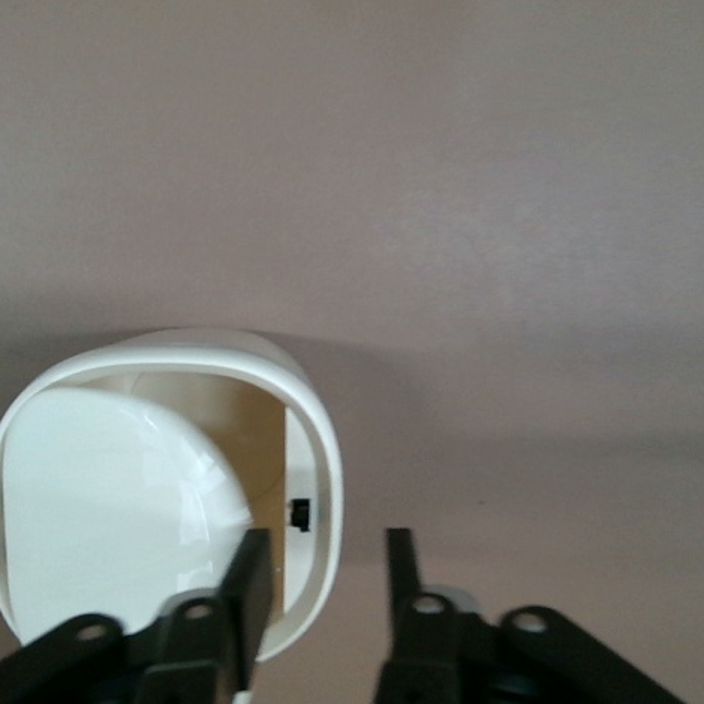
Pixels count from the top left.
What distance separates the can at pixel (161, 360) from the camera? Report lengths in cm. About 21.6 centimetres.
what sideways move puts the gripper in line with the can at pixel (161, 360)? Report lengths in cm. 6.9 centimetres to the left, more or less.
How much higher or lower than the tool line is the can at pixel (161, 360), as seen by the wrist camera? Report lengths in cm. Just 4.0 centimetres up.
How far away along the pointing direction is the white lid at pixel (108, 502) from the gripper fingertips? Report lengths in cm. The white lid at pixel (108, 502): 5.7 centimetres.
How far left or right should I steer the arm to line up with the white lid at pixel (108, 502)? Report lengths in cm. About 8.7 centimetres to the left.
